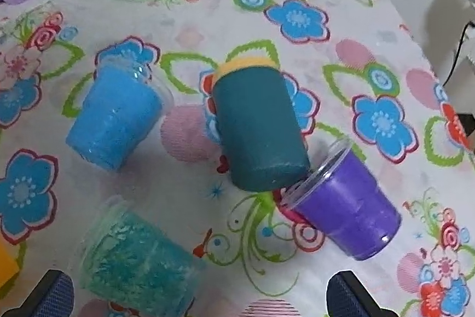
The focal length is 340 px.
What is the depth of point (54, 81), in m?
0.345
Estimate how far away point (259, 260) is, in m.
0.262
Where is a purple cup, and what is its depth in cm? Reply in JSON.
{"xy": [343, 200], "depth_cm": 21.8}
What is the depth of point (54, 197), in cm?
28.8
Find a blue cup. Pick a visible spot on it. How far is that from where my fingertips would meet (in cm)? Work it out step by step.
Where the fingertips would meet: at (202, 274), depth ≈ 12.9 cm
Blue cup: at (124, 104), depth ≈ 25.7 cm
Forward = object depth − fingertip depth = 25.7 − 12.9 = 12.8 cm
Right of the fingertips ≈ -6.0 cm
Down from the fingertips ≈ -9.7 cm
Straight-line distance = √(forward² + right² + down²) = √(12.8² + (-6.0)² + (-9.7)²) = 17.1 cm
